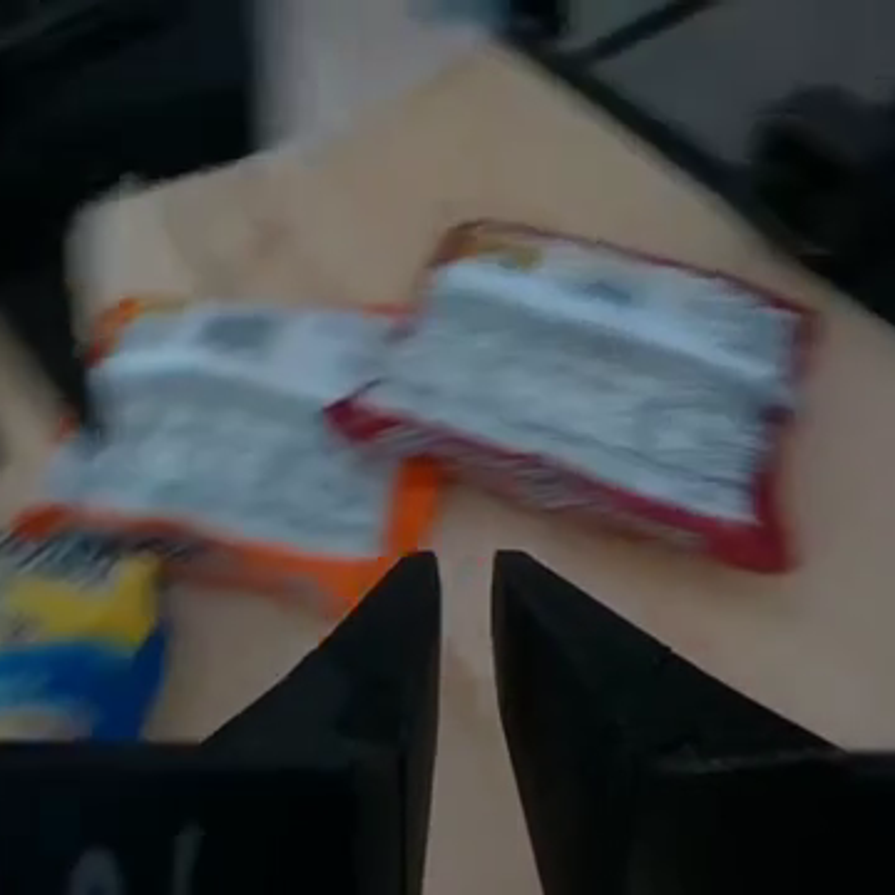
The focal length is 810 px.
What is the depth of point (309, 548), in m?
0.268
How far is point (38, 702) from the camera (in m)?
0.232
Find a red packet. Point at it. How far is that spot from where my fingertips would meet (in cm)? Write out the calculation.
Where the fingertips would meet: at (477, 596), depth ≈ 11.0 cm
Red packet: at (597, 384), depth ≈ 26.0 cm
Ahead = object depth - fingertip depth = 26.0 - 11.0 = 15.0 cm
Right of the fingertips ≈ 5.3 cm
Down from the fingertips ≈ -4.2 cm
Straight-line distance = sqrt(ahead^2 + right^2 + down^2) = sqrt(15.0^2 + 5.3^2 + (-4.2)^2) = 16.5 cm
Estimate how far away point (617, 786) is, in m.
0.062
